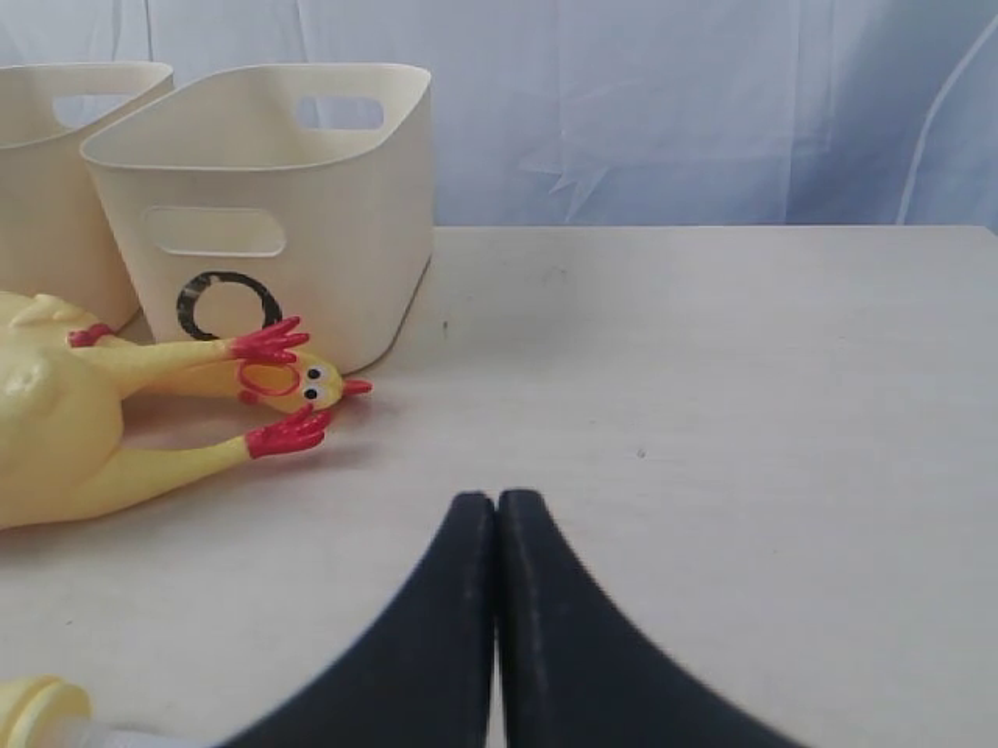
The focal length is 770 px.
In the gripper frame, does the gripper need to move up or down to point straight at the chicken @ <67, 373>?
down
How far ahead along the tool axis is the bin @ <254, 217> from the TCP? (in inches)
13.6
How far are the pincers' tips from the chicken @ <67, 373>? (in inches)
12.5
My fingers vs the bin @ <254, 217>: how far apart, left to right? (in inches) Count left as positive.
+5.3
